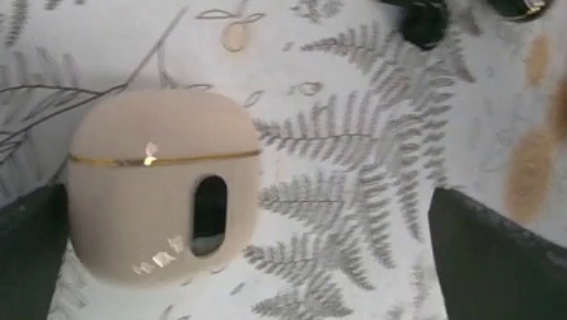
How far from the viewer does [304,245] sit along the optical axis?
21.4cm

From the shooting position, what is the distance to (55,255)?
142 mm

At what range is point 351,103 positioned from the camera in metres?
0.216

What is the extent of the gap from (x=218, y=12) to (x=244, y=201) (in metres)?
0.053

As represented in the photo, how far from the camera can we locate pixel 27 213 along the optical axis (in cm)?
12.4

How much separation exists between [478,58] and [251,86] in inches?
4.63

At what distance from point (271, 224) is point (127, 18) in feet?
0.260

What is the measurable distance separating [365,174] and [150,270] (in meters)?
0.103

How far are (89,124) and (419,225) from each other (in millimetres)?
154

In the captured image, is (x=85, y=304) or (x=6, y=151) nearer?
(x=6, y=151)

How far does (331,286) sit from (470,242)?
111 mm

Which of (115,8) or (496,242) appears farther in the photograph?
(115,8)

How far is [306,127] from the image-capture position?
0.667 feet

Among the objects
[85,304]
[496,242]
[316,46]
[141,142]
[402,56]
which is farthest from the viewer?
[402,56]

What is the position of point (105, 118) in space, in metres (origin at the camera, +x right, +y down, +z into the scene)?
(-0.039, -0.009, 0.139)

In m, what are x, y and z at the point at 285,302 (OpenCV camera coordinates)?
(0.000, 0.046, 0.213)

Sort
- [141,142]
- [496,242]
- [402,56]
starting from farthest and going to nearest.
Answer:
1. [402,56]
2. [141,142]
3. [496,242]

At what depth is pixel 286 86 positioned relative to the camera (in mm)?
195

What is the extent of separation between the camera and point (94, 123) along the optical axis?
13.9cm

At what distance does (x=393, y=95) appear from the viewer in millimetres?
230

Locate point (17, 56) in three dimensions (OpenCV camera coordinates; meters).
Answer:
(-0.059, -0.023, 0.139)

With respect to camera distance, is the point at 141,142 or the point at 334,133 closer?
the point at 141,142

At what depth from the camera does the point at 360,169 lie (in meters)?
0.226
